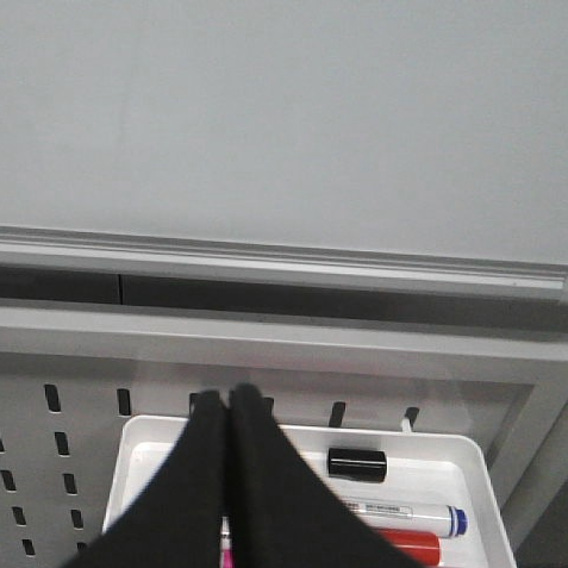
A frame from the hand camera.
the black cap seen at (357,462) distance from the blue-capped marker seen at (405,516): 1.5 inches
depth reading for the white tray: 13.0 inches
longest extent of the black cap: 1.3 inches
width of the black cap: 0.7 inches
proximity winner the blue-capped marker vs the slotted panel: The blue-capped marker
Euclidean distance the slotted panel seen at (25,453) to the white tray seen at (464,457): 10.5 inches
